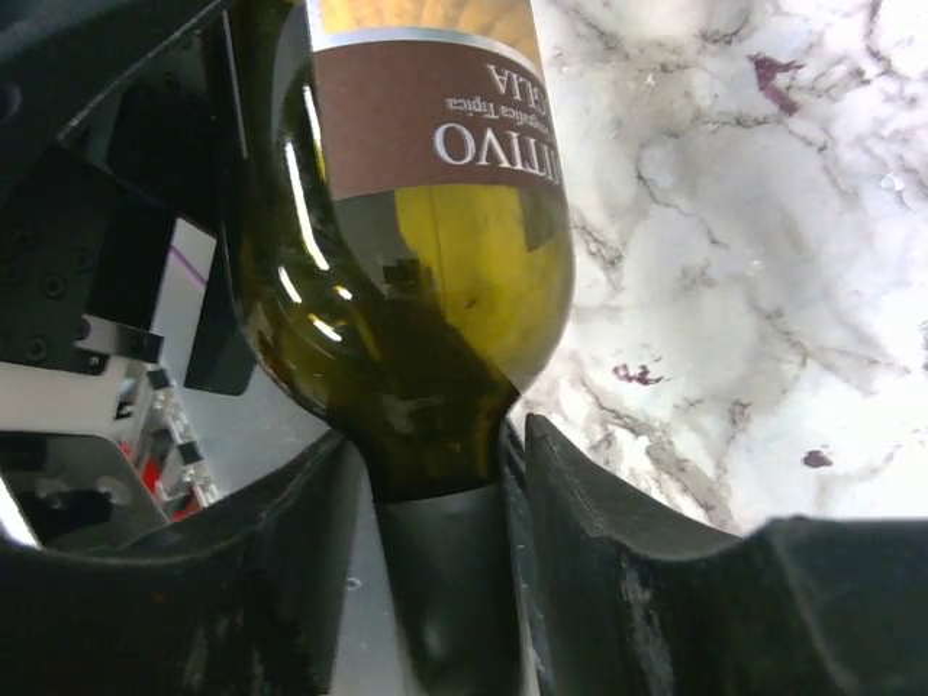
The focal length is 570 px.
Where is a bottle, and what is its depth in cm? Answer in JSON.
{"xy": [398, 238], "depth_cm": 9.7}
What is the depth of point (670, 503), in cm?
27.7
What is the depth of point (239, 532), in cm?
7.5
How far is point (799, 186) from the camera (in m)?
0.211
